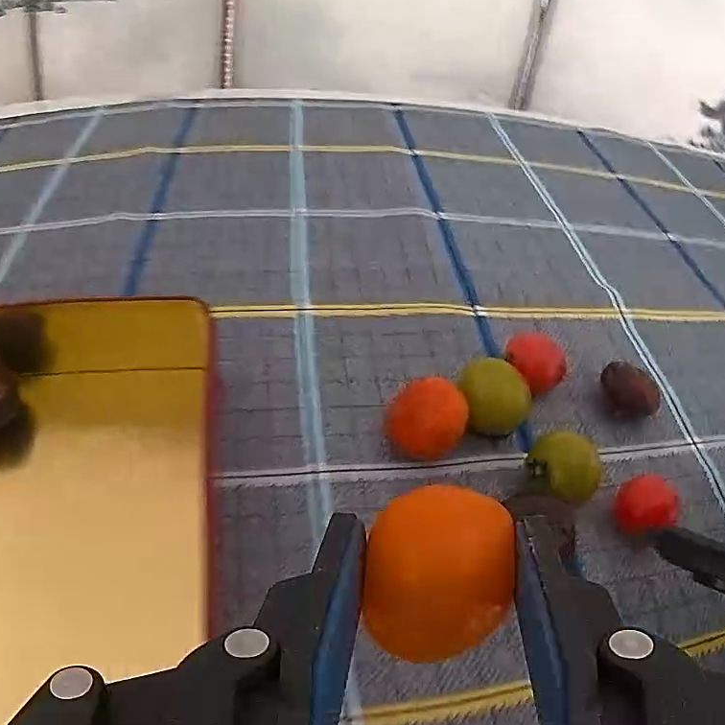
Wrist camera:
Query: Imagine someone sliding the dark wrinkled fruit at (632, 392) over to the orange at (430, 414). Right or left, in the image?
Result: left
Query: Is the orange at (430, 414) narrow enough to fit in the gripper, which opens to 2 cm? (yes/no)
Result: no
